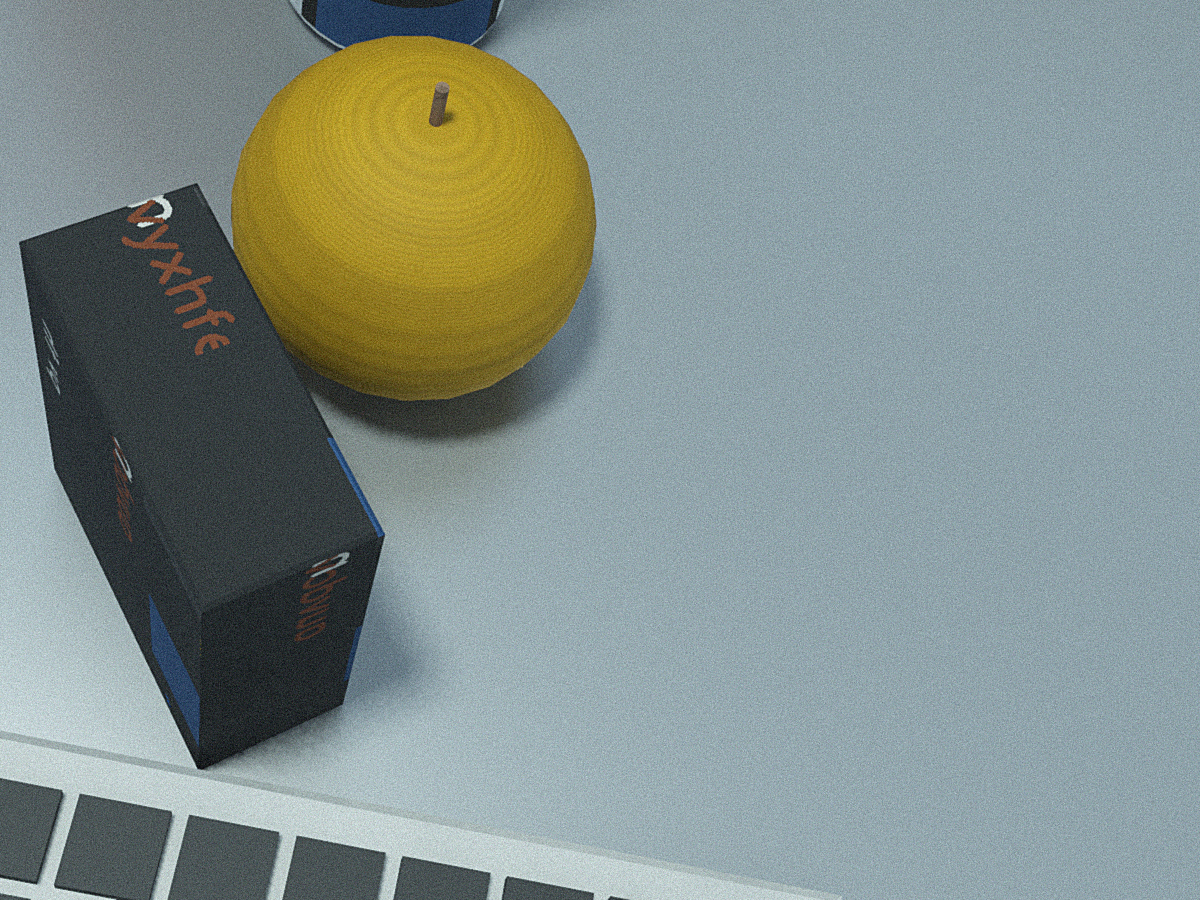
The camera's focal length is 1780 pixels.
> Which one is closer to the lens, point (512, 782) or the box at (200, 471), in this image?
box at (200, 471)
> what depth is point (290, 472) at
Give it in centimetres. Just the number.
26.8
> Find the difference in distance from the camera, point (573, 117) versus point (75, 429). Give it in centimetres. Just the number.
11.3
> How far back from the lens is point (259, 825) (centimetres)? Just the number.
31.5
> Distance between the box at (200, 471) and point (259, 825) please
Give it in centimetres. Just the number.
8.1
